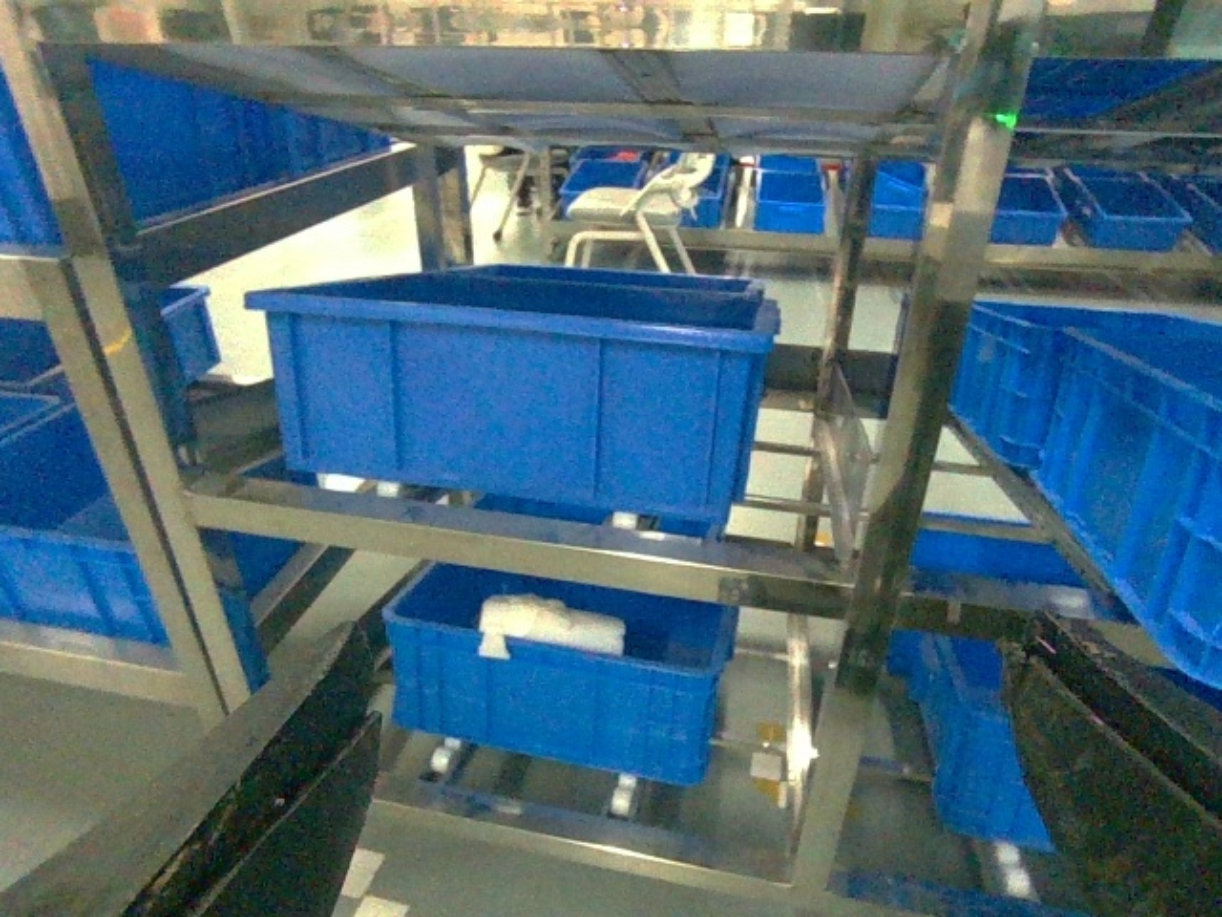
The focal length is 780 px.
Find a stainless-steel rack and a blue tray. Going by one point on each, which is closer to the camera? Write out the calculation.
Stainless-steel rack: at (913, 81), depth ~ 53.4 cm
Blue tray: at (482, 373), depth ~ 67.0 cm
Comparison: 53.4 < 67.0
Answer: stainless-steel rack
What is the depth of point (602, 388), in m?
0.648
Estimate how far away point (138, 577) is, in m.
0.910
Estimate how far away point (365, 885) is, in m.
1.095
